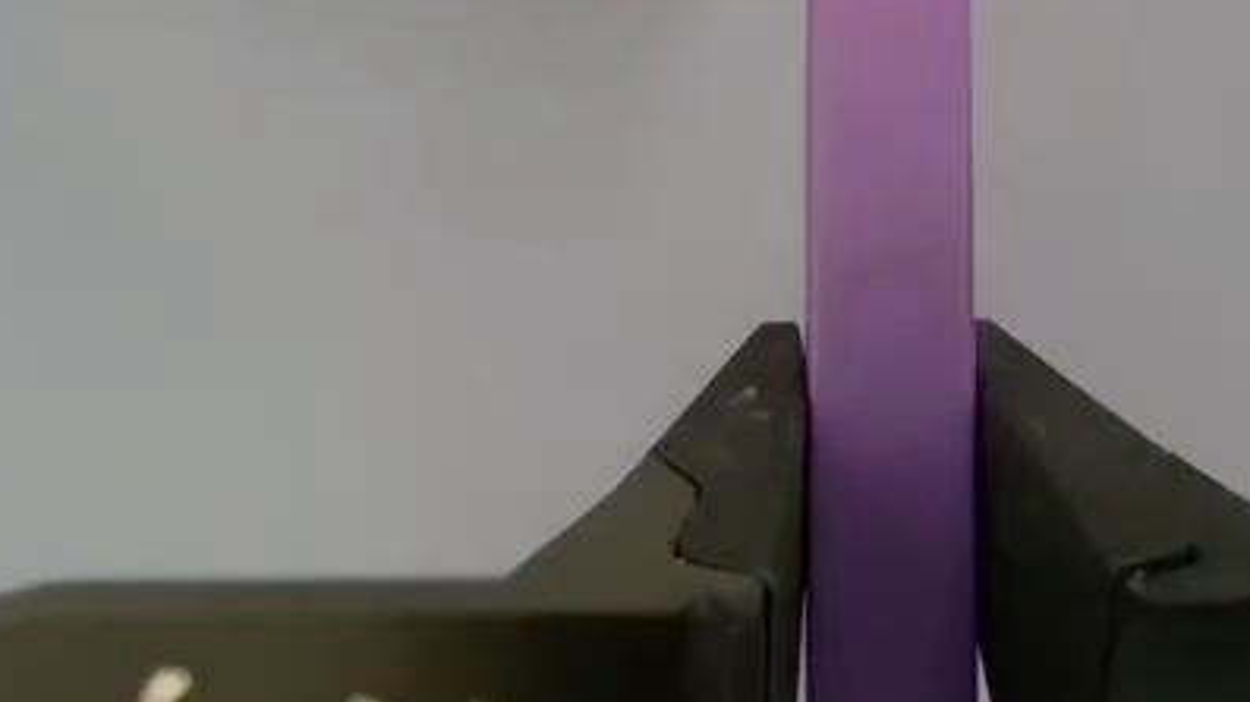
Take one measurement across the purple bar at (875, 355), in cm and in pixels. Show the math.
Real size ~ 1.3 cm
Edges: (810, 355), (971, 355)
Size in pixels = 971 - 810 = 161 px
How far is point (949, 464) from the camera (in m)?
0.083
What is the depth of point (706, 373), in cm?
18.2
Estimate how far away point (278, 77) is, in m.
0.190
